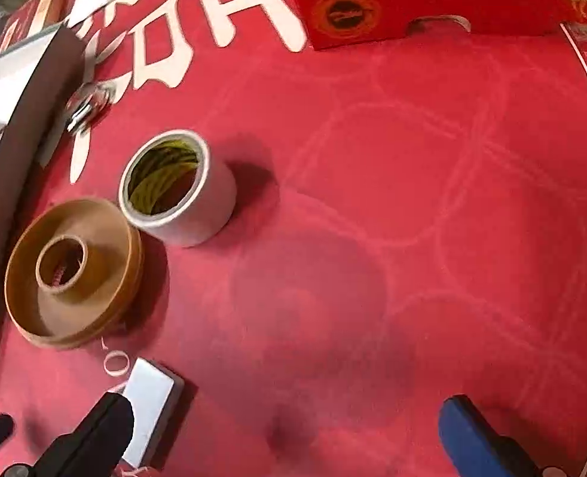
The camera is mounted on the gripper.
Input: distance camera the point at (116, 182)
A rough figure will do.
Output: Approx. 0.20 metres.
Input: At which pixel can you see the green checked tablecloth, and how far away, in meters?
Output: There isn't a green checked tablecloth in this view.
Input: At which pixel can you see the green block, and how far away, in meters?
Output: There isn't a green block in this view.
Input: i need the depth for the point at (375, 145)
A rough figure will do.
Output: Approx. 0.16 metres.
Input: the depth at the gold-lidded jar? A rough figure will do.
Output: The camera can't see the gold-lidded jar from here.
Input: depth of the white flat block
A rough figure will do.
Output: Approx. 0.14 metres.
